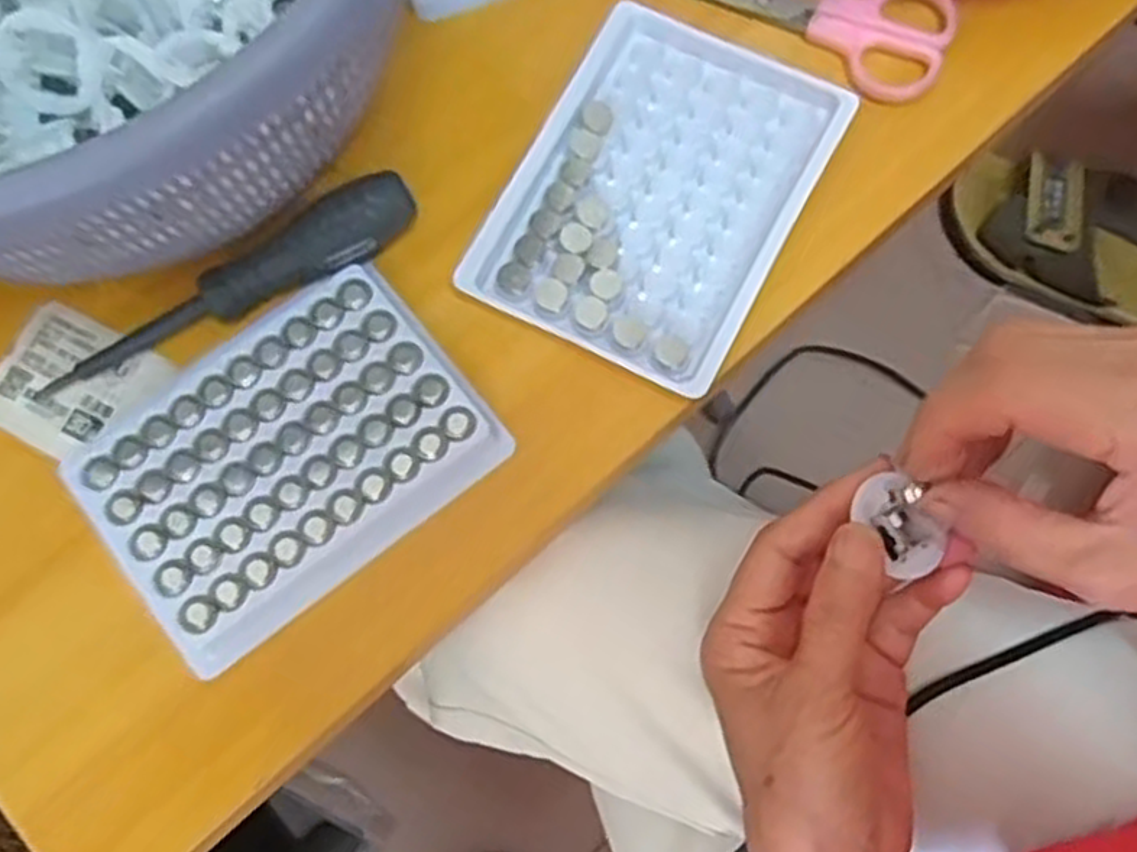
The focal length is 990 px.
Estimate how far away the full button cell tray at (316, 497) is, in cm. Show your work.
Endpoints: (127, 581), (440, 347)
True size: about 13.2 cm
Size in pixels = sqrt((440 - 127)^2 + (581 - 347)^2) = 391 px
Distance = focal length * true size / size in pixels = 990 * 13.2 / 391 = 33.4 cm
